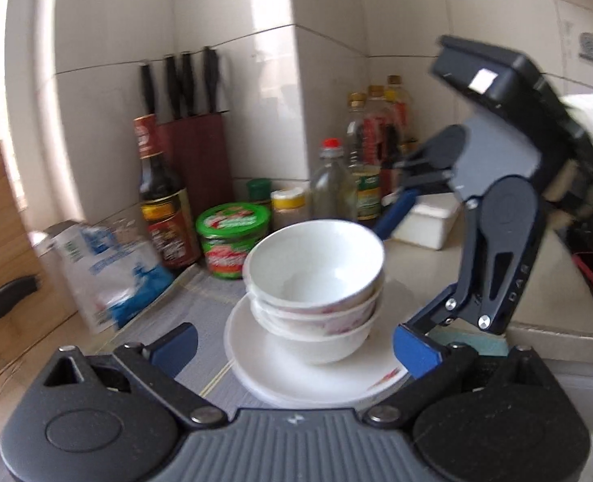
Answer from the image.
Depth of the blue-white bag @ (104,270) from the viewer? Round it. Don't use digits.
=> Thirteen inches
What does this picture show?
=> It shows a kitchen counter with a stack of white bowls on a plate, surrounded by condiment bottles, jars, a plastic bag and a knife block, with black gripper parts in the foreground and another black and grey robotic device on the right.
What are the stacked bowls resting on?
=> The stacked bowls are resting on a white plate.
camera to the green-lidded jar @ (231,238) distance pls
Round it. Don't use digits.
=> Fifteen inches
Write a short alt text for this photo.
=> A robotic gripper in front of stacked white bowls on a kitchen counter, with bottles, jars and a knife block behind them.
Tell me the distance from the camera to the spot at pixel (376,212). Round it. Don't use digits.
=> Twenty inches
